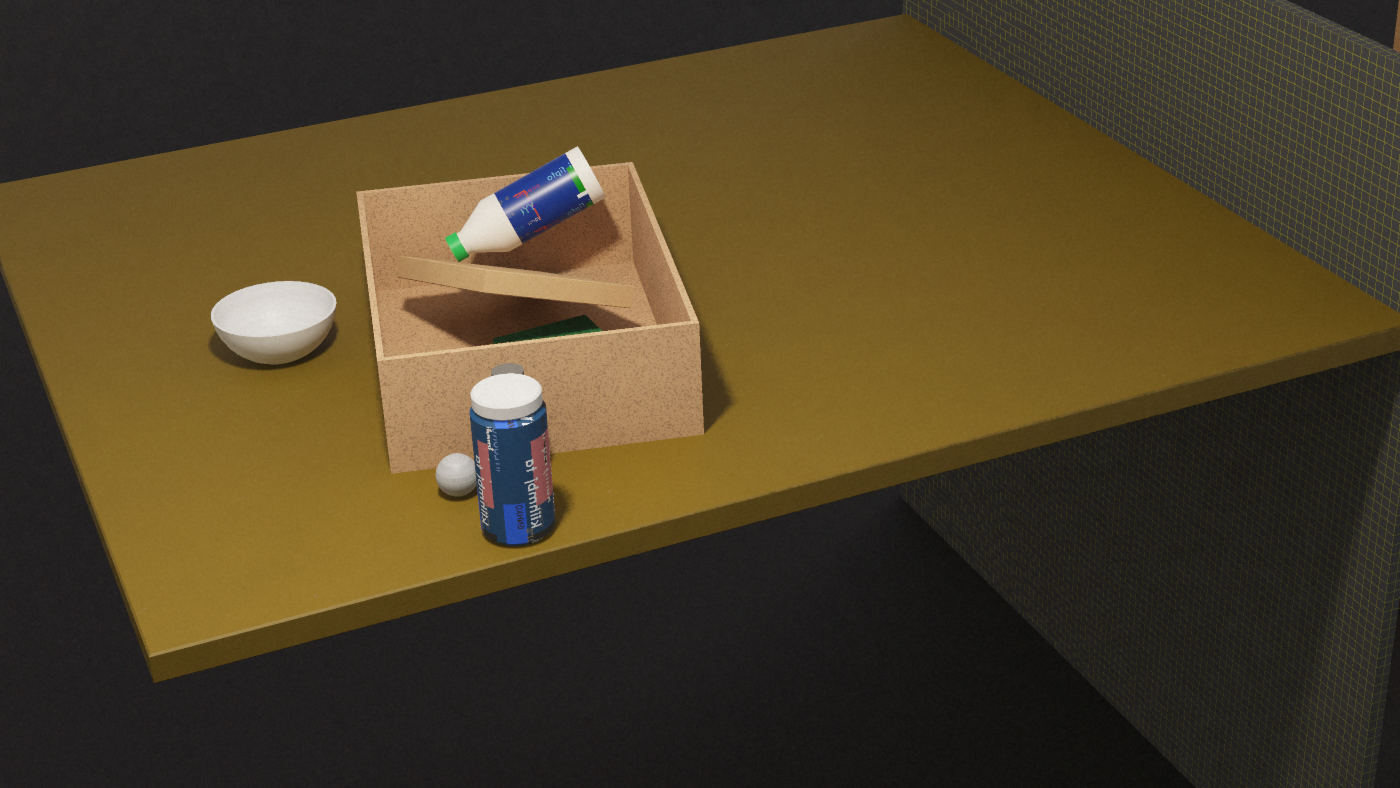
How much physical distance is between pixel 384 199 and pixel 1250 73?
0.958 m

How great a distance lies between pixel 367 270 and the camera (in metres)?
2.197

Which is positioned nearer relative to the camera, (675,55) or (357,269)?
(357,269)

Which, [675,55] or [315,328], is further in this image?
[675,55]

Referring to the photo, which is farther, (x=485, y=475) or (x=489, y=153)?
(x=489, y=153)

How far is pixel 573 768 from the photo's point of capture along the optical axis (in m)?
2.984

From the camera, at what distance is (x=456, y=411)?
2065 millimetres

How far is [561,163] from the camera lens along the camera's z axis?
2325 mm

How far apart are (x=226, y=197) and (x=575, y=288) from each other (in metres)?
0.665

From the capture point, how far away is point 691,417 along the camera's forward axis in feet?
6.936

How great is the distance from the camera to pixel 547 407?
208.0 centimetres

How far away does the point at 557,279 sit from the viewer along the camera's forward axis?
2.190m

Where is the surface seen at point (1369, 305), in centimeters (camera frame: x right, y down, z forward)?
(69.9, -9.2, 230.8)

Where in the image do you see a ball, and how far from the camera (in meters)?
[456, 474], 2.017 meters

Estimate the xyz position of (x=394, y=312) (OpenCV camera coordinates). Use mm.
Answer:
(-328, -88, 2376)

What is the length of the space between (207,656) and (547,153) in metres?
1.061

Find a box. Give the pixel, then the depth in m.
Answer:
(515, 282), 2.165 m

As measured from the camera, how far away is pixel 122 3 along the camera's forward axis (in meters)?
5.914

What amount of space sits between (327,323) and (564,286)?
0.856 ft
